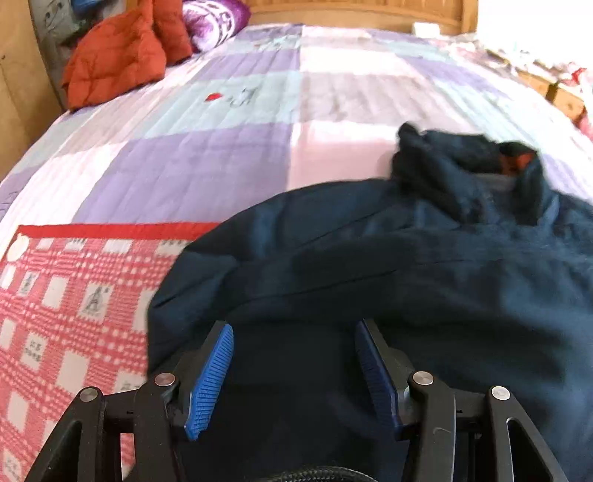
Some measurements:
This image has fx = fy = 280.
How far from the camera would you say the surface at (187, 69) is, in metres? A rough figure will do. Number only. 0.68
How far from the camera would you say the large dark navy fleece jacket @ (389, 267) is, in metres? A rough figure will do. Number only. 0.12
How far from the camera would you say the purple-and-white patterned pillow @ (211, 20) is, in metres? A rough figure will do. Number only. 0.71
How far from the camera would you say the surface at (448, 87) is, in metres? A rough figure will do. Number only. 0.49
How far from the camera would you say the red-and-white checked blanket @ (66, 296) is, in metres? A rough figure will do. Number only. 0.22
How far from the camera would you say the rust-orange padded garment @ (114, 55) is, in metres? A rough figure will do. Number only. 0.59
